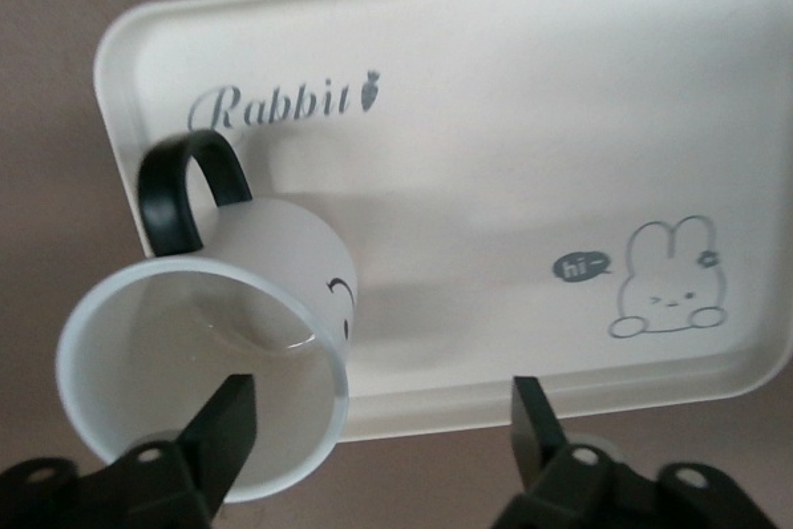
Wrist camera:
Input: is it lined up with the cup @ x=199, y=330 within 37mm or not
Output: Nope.
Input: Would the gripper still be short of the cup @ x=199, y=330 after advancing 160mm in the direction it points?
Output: Nope.
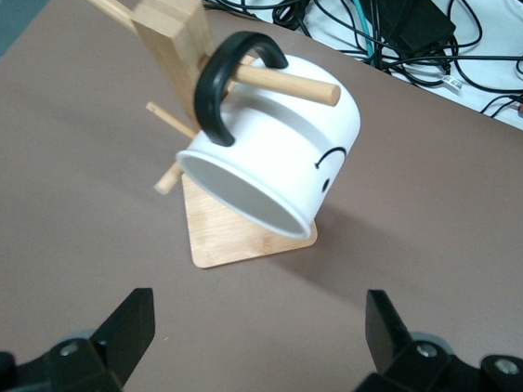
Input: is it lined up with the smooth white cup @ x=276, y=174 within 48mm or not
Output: Nope.
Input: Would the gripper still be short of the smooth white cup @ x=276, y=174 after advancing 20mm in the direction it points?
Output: Yep.
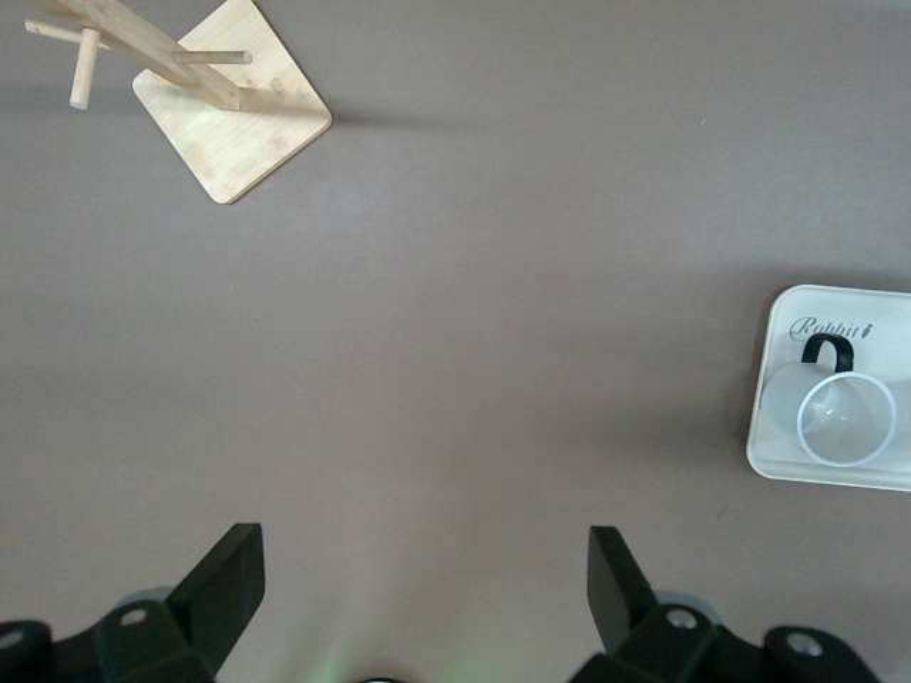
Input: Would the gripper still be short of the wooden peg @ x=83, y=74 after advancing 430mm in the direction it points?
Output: Nope.
